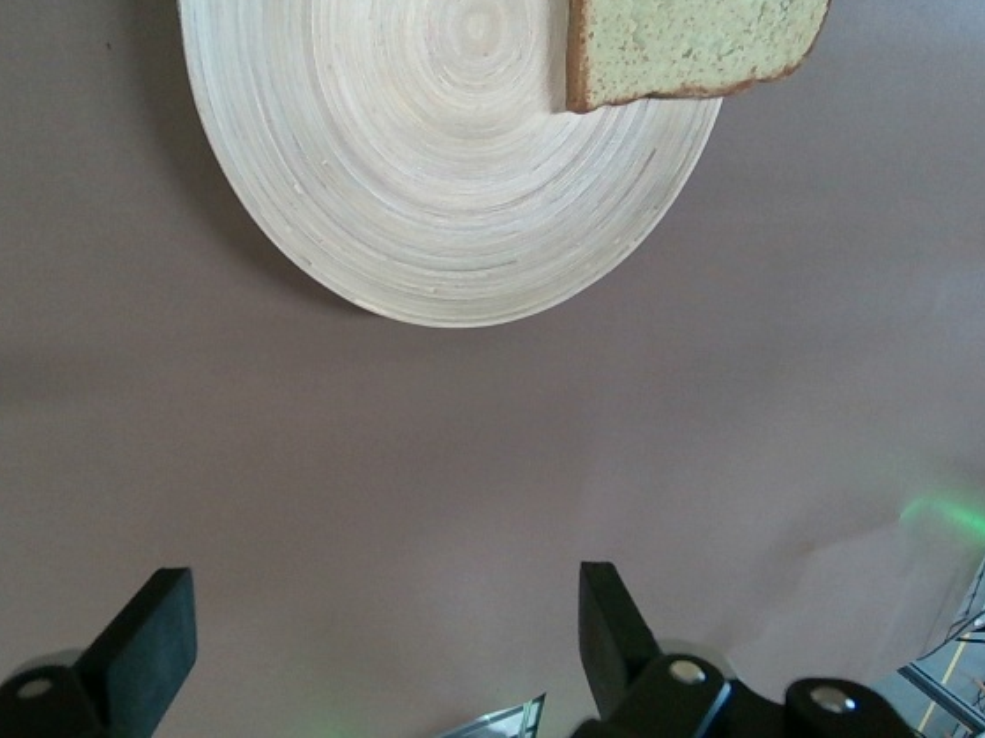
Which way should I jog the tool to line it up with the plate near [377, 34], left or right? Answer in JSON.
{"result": "left"}
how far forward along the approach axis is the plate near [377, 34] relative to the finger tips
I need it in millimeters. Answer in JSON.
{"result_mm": 178}
